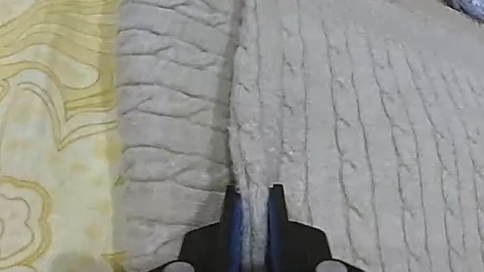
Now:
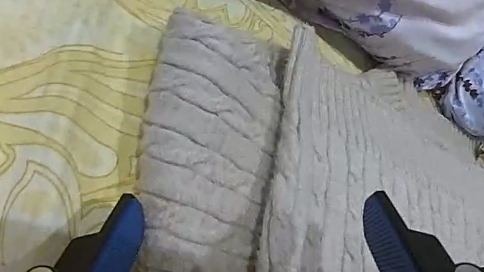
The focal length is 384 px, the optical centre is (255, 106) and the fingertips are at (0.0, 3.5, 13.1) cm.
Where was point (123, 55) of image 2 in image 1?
out of view
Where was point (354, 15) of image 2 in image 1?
out of view
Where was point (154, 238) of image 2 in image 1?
[128, 120]
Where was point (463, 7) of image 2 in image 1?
out of view
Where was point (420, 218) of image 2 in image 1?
[430, 86]
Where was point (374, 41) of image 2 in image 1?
out of view
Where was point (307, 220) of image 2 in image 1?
[283, 93]
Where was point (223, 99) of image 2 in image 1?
out of view
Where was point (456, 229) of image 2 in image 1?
out of view
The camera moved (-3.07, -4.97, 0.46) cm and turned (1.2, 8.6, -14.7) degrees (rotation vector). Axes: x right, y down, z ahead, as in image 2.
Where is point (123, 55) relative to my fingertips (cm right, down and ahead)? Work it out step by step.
Same point in image 1: out of view, so can't triangulate
Depth by eye ≈ 15.6 cm
Right of the camera ≈ -5.6 cm
Down from the camera ≈ -2.2 cm
Offset = (right, down, depth) - fingertips = (-5.6, -2.2, 15.6) - (0.0, 3.5, 13.1) = (-5.6, -5.7, 2.5) cm
Between the fingers? no
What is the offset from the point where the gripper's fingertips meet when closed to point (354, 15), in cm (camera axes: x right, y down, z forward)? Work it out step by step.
Same point in image 1: out of view, so can't triangulate
Depth by eye ≈ 23.1 cm
Right of the camera ≈ 6.2 cm
Down from the camera ≈ -5.7 cm
Offset = (right, down, depth) - fingertips = (6.2, -5.7, 23.1) - (0.0, 3.5, 13.1) = (6.2, -9.2, 10.0) cm
Between the fingers? no
